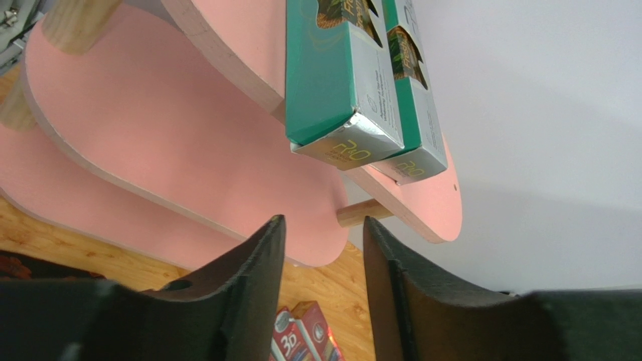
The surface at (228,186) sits 13.2 in from the camera.
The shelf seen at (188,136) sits 12.3 in from the camera.
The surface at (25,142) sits 13.6 in from the camera.
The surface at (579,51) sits 15.1 in from the camera.
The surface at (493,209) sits 25.4 in from the camera.
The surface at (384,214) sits 17.0 in from the camera.
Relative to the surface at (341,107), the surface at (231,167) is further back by 7.8 in.
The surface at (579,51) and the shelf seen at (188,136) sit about 17.9 in from each other.
